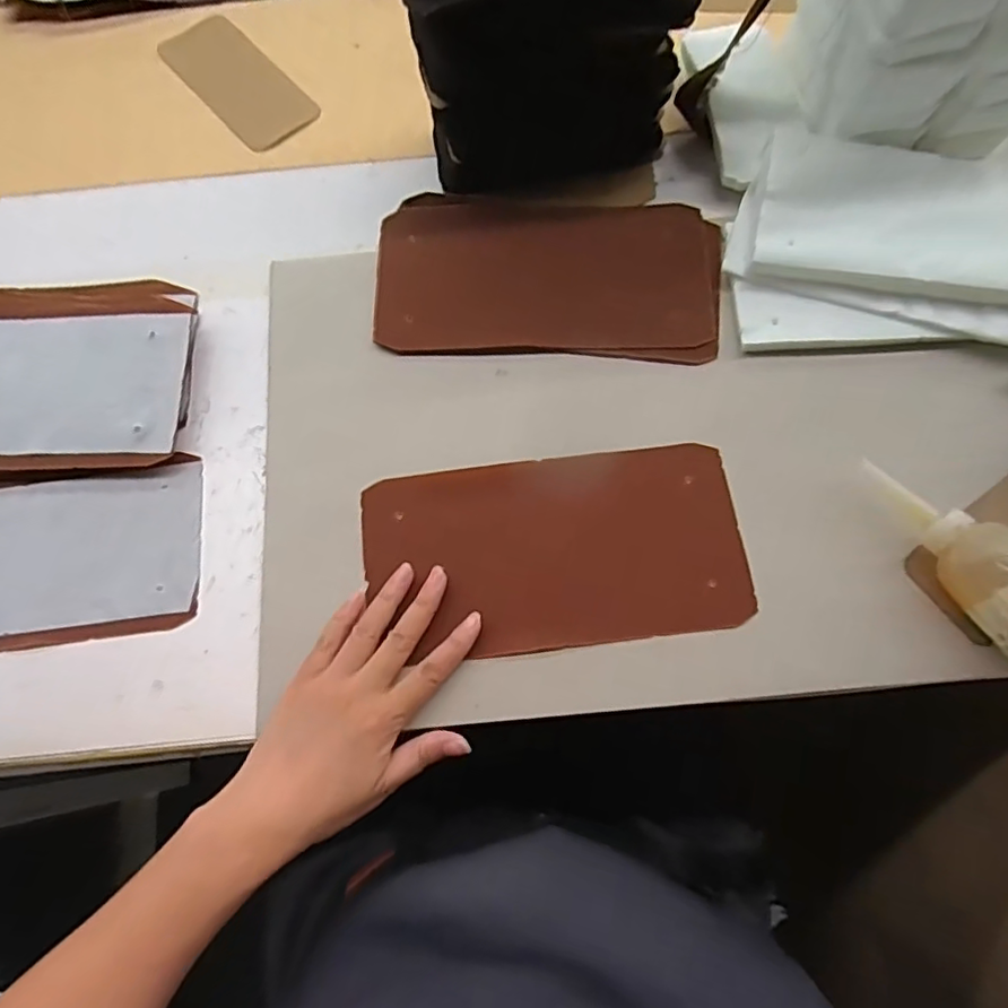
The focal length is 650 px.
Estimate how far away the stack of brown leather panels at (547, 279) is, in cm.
51.0
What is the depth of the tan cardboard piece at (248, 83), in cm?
58.2
